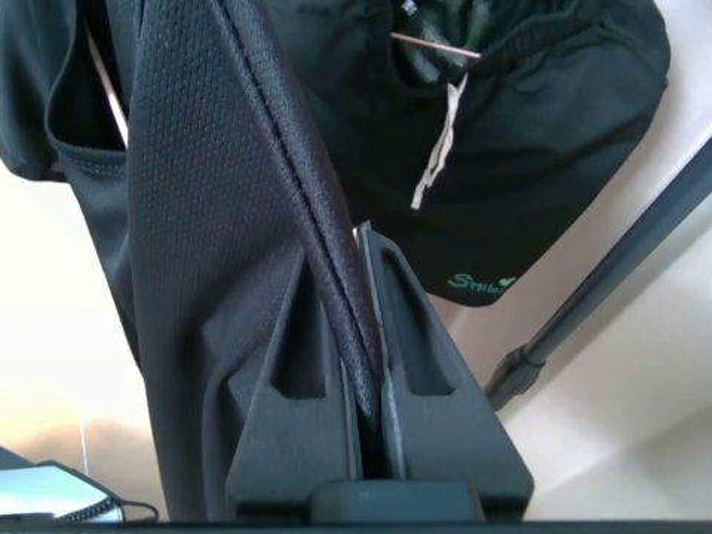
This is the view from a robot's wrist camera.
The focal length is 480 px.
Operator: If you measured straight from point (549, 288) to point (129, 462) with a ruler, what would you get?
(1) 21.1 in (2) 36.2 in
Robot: (2) 36.2 in
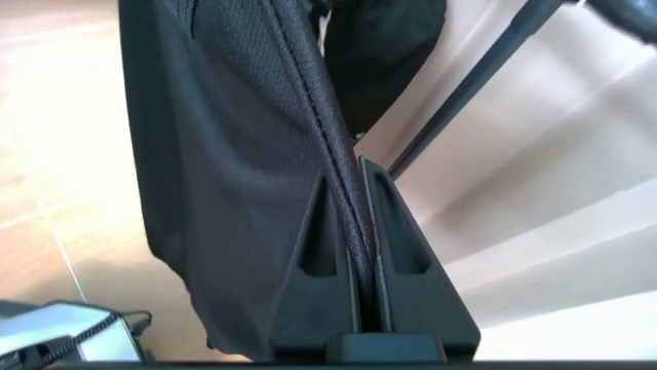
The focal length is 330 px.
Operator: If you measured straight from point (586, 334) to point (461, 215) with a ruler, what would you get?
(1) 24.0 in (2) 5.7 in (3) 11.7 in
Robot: (3) 11.7 in
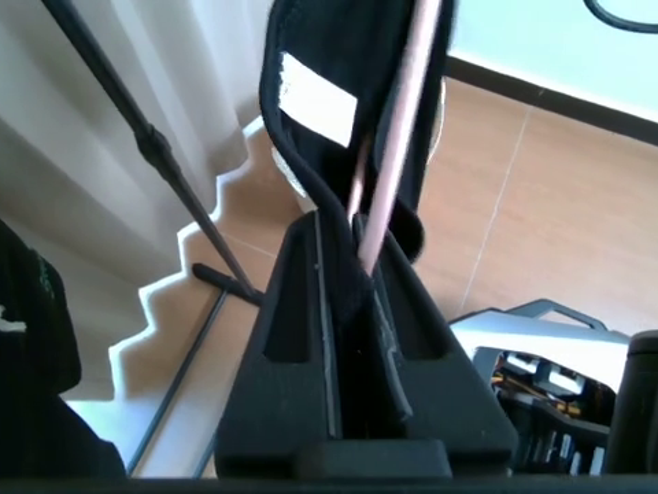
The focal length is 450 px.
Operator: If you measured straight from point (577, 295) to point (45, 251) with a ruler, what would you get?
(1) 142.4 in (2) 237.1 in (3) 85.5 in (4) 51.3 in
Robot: (4) 51.3 in
